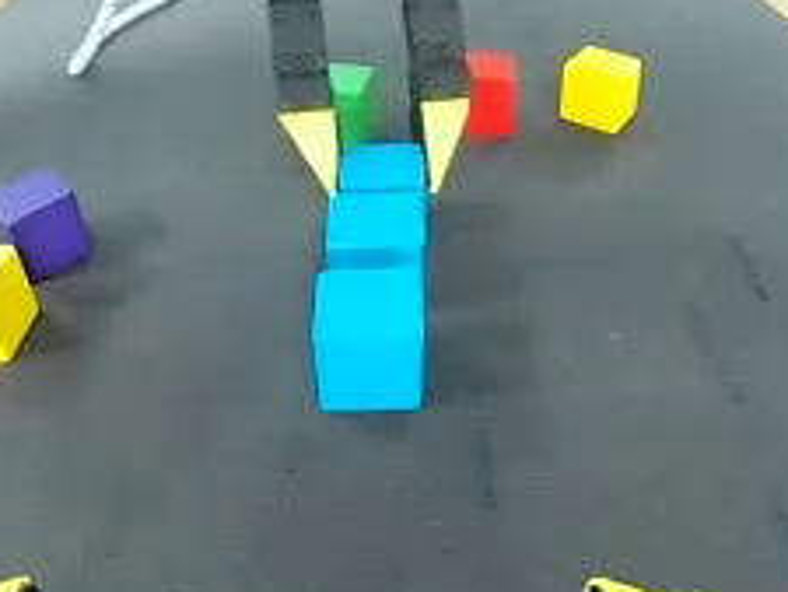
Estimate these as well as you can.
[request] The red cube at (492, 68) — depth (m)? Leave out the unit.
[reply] 0.323
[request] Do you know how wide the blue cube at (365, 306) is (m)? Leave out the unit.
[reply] 0.029
